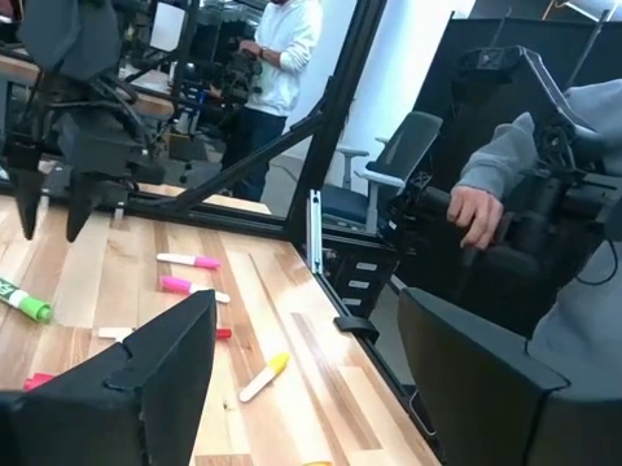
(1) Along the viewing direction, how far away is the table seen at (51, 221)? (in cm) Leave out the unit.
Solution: 55.6
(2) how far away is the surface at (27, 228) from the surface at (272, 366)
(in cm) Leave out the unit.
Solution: 27.1
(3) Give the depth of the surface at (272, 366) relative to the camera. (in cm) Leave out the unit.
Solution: 42.8
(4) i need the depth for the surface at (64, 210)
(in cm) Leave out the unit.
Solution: 59.7
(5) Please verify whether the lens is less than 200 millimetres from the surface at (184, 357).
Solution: yes
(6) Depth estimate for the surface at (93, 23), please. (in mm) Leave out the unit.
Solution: 288
